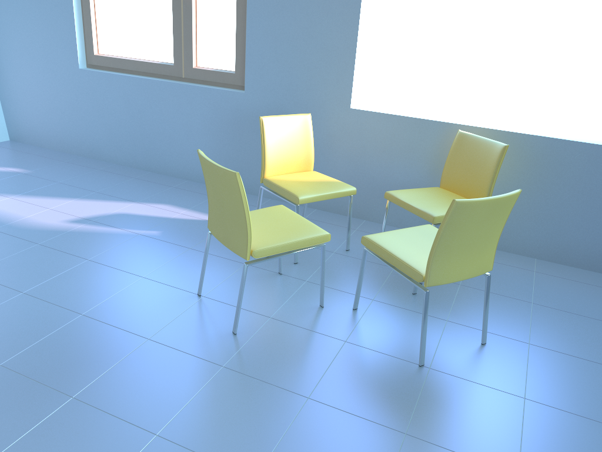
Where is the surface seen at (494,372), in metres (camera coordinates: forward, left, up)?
(2.05, -0.76, -0.58)

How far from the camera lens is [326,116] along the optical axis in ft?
10.9

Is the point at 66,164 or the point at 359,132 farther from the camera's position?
the point at 66,164

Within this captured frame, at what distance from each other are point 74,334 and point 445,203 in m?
1.87

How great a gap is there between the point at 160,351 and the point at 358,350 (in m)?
0.79

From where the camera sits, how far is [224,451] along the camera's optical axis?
161 cm

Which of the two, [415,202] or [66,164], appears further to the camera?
[66,164]

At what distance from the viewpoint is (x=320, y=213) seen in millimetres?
3516

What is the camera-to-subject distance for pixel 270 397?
1.84 meters

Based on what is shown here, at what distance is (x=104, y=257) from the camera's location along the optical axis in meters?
2.72

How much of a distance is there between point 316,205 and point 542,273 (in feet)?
4.80

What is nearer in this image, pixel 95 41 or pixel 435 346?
pixel 435 346

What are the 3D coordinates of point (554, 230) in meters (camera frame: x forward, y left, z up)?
(2.98, -1.45, -0.03)

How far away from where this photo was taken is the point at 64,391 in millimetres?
1799

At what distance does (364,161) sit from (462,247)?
1467 mm

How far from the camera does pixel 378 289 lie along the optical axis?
8.56ft

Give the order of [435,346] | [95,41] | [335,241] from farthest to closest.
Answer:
1. [95,41]
2. [335,241]
3. [435,346]

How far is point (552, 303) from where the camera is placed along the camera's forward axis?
8.51 feet

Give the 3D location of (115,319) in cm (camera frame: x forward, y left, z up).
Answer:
(221, 79, -40)

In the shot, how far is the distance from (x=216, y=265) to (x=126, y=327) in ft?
2.17

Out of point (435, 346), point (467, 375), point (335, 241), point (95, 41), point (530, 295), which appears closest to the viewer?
point (467, 375)

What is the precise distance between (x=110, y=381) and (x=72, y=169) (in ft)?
8.56

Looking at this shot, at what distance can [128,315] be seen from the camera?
2.24 meters
